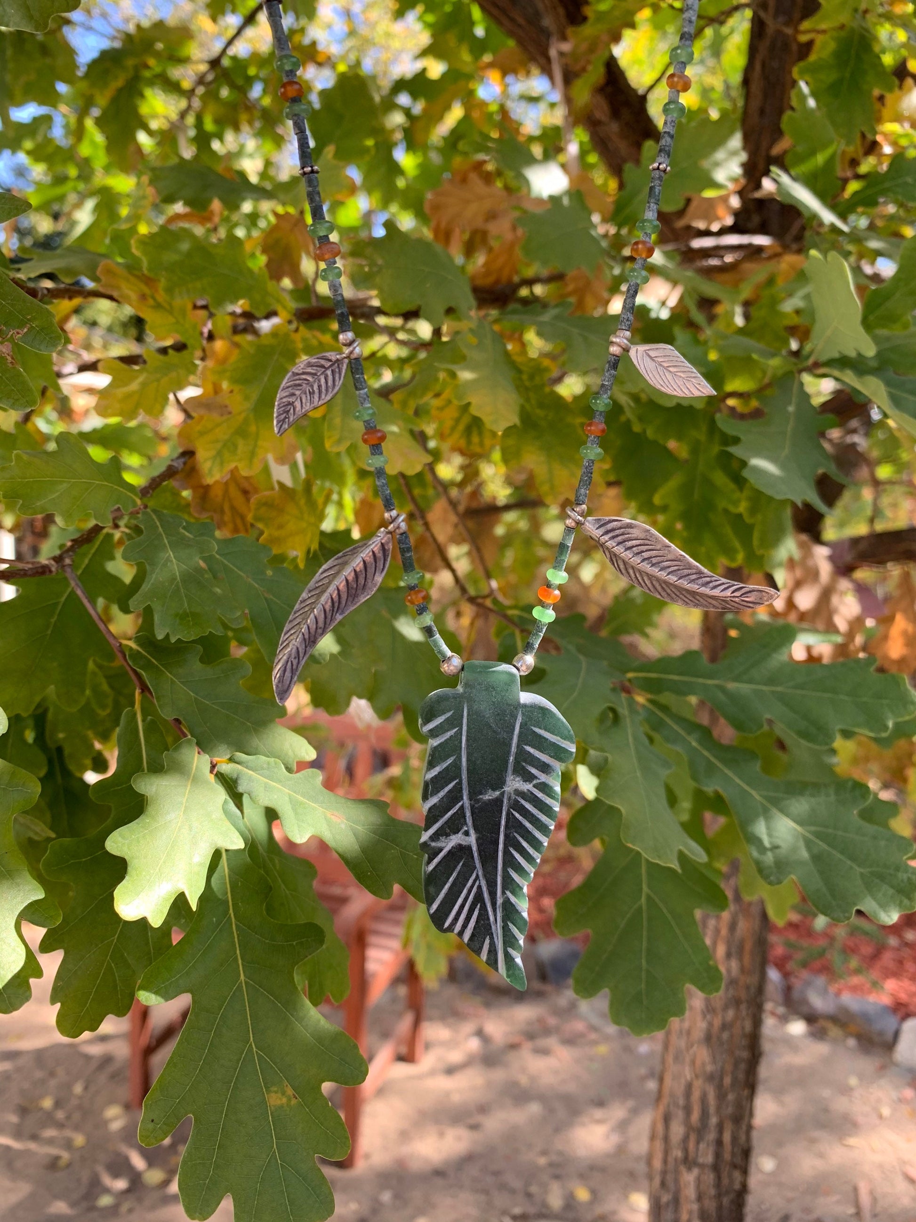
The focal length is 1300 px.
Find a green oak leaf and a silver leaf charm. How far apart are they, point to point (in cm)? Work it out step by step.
Green oak leaf: pixel (93, 890), depth: about 30.1 cm
Silver leaf charm: pixel (670, 567), depth: about 28.7 cm
Offset in the image plane: about 15.1 cm
Depth offset = 30.1 - 28.7 = 1.4 cm
Total distance = sqrt(offset in the image plane^2 + depth offset^2) = sqrt(15.1^2 + 1.4^2) = 15.2 cm
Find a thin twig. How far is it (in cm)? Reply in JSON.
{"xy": [113, 641], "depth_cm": 31.6}
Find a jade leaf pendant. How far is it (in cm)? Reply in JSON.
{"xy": [489, 806], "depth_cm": 27.6}
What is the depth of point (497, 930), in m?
0.27
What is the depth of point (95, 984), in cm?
30.0
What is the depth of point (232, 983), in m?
0.29
